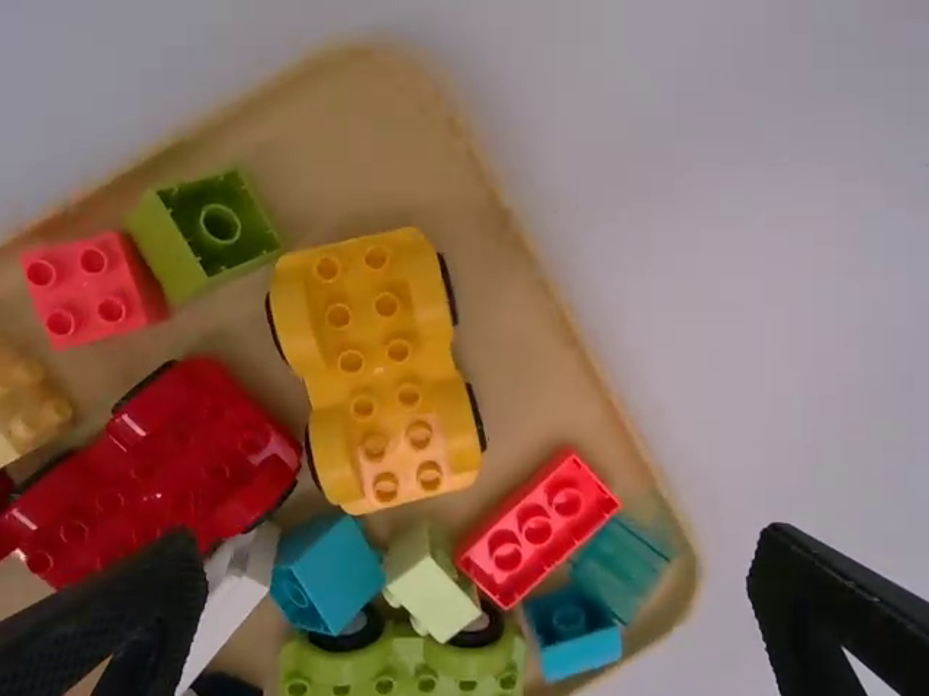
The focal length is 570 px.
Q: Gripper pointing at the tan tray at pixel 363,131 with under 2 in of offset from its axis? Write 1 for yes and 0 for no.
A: 0
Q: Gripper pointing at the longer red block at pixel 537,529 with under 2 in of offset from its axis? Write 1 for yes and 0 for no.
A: 0
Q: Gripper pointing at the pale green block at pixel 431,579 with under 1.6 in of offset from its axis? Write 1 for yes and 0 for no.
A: 0
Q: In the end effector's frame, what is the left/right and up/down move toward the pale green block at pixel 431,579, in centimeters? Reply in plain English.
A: In gripper coordinates, pointing the fingers straight at the pale green block at pixel 431,579 calls for a shift of 1.7 cm to the left and 9.1 cm down.
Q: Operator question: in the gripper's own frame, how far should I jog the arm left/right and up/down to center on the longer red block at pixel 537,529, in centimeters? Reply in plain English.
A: Aligning the claw with the longer red block at pixel 537,529 in the gripper's frame takes 2.4 cm to the right and 9.2 cm down.
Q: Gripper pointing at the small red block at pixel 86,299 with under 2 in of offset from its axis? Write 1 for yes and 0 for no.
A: 0
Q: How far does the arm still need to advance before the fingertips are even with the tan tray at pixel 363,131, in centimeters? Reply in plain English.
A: The fingertips would come level with the tan tray at pixel 363,131 after a forward move of 14.7 cm.
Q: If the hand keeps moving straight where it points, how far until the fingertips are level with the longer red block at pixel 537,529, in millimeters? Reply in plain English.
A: Ignoring sideways offset, the longer red block at pixel 537,529 is ahead of the fingertips along the approach axis by 104 mm.
